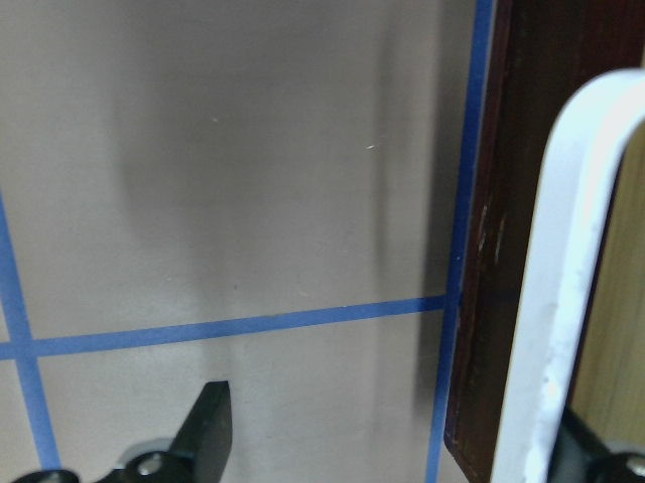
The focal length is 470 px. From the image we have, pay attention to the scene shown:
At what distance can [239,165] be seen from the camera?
0.239 m

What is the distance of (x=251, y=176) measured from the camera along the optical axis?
0.242 meters

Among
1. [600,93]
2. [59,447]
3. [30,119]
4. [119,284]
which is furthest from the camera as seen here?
[59,447]

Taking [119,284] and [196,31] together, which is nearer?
[196,31]

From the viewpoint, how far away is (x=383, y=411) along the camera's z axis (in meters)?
0.314

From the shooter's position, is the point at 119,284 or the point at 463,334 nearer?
the point at 119,284

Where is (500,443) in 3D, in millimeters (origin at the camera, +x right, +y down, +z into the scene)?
(57, 65, 151)

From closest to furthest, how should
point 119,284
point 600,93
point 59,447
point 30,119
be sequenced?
point 600,93
point 30,119
point 119,284
point 59,447

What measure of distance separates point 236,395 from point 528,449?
0.614 feet

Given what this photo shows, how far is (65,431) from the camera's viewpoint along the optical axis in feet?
0.854

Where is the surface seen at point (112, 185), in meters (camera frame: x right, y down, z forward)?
(-0.103, -0.028, 0.227)

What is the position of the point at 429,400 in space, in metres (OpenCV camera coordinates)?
(0.072, 0.108, 0.321)

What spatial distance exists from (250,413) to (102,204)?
0.151 meters

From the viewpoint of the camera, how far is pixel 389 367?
0.304m

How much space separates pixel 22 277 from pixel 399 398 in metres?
0.233

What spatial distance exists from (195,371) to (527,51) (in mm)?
243

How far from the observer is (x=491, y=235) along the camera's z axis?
0.859 feet

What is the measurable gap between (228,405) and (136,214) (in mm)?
128

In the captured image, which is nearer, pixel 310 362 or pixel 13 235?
pixel 13 235

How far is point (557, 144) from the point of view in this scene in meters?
0.130

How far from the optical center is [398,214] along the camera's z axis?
0.271m

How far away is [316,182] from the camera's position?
25.2cm

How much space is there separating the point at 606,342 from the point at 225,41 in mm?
205
